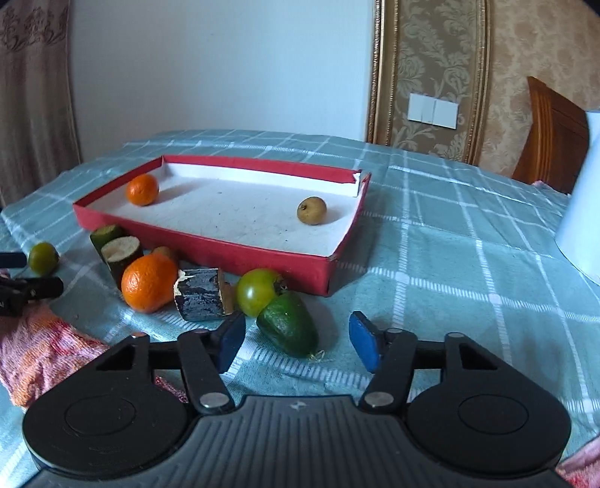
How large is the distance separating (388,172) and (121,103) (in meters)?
1.057

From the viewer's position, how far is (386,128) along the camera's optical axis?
0.786 m

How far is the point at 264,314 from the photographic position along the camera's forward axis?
159mm

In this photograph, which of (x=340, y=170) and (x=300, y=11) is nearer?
(x=340, y=170)

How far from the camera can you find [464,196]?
381 mm

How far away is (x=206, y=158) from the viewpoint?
38.5 cm

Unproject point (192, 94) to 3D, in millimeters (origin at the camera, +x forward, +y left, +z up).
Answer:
(846, 377, 560)

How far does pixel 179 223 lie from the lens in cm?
28.5

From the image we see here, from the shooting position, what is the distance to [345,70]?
771 mm

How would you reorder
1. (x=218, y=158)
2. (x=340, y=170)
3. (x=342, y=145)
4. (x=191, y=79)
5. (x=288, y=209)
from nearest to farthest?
(x=288, y=209), (x=340, y=170), (x=218, y=158), (x=342, y=145), (x=191, y=79)

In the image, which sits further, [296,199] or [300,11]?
[300,11]

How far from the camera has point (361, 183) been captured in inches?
13.11

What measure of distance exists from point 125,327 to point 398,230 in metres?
0.270

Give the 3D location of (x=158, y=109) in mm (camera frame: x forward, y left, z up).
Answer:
(877, 529, 534)

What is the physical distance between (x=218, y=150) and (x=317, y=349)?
0.484 meters

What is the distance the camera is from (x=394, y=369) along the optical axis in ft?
0.224

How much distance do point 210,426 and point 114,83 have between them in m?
1.258

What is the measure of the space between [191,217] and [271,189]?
0.363ft

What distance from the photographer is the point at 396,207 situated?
33.4 cm

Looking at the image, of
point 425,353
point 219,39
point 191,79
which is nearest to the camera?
point 425,353

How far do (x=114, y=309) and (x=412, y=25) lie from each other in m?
0.967

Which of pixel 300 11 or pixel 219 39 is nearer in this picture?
pixel 300 11

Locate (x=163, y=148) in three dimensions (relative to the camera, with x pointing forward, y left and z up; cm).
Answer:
(58.4, 32.0, 24.4)
